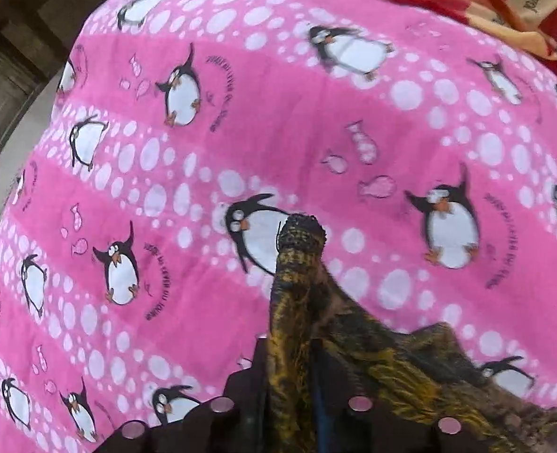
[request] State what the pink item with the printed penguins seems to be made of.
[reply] Fabric
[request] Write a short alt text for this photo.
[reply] A pink cloth printed with penguins, fish and pale spots lies behind a dark, yellow-patterned object in the foreground.
[request] Report the depth value at the blanket @ (280, 128). A rough figure will do.
[reply] 16 cm.
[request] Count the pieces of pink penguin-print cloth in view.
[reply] One
